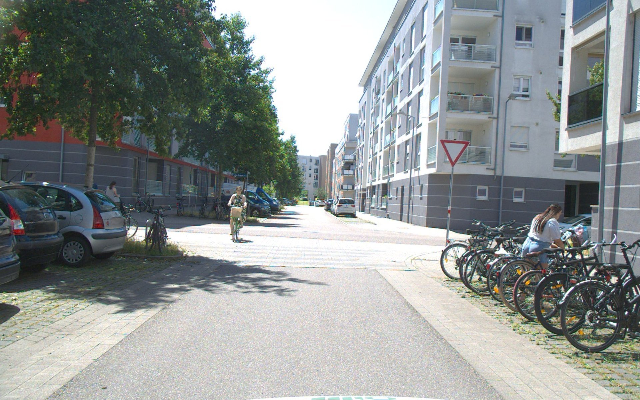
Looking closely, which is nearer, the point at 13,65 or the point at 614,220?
the point at 13,65

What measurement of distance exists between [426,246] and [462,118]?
1383cm

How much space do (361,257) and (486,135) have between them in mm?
20174

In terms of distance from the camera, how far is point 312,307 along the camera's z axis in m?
7.60

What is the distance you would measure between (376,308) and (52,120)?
989 cm

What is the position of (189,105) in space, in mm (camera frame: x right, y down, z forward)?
(-3560, -2295, 14127)

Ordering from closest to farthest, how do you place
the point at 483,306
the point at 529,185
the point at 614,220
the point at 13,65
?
the point at 483,306 < the point at 13,65 < the point at 614,220 < the point at 529,185

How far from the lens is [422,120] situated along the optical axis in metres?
35.4

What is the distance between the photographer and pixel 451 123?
33.1 meters

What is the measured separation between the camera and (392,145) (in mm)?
48097

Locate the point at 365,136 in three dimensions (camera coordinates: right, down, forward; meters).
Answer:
(5.37, -7.62, 71.50)

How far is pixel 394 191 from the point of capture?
45.3 meters

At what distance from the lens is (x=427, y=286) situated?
32.0 feet

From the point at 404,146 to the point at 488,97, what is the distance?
431 inches

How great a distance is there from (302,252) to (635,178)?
854cm

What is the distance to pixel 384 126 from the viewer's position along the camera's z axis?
53.4m

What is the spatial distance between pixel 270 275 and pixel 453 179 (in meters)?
22.7

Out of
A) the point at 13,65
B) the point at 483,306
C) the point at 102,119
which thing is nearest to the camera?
the point at 483,306

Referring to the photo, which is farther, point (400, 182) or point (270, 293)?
point (400, 182)

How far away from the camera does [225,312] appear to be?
23.2 feet

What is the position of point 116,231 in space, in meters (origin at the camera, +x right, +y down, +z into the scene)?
(-4.19, 0.67, 10.81)

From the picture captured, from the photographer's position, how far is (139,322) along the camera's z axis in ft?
21.0

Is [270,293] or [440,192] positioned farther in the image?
[440,192]
